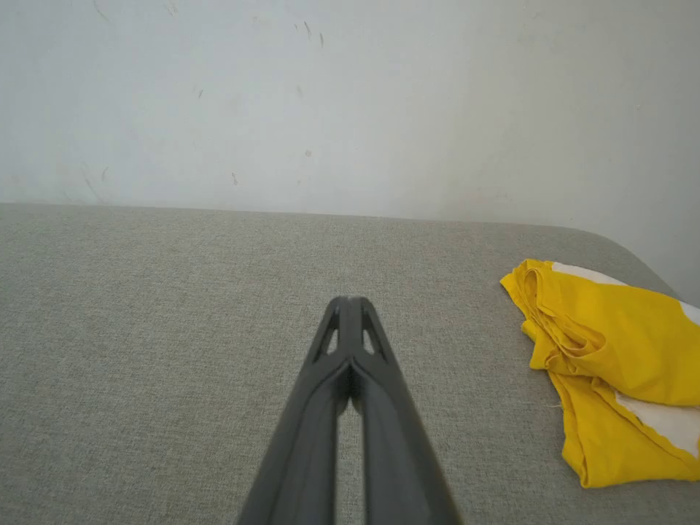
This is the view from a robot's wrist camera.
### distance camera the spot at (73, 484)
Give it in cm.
Its depth is about 18.6 centimeters.

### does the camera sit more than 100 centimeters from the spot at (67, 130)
no

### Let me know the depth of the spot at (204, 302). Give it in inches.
It's roughly 11.8 inches from the lens.

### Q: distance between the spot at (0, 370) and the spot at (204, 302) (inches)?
I'd say 5.5 inches.

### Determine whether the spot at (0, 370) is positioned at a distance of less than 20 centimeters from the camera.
no

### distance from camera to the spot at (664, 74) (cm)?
Estimated at 45.6 centimeters.

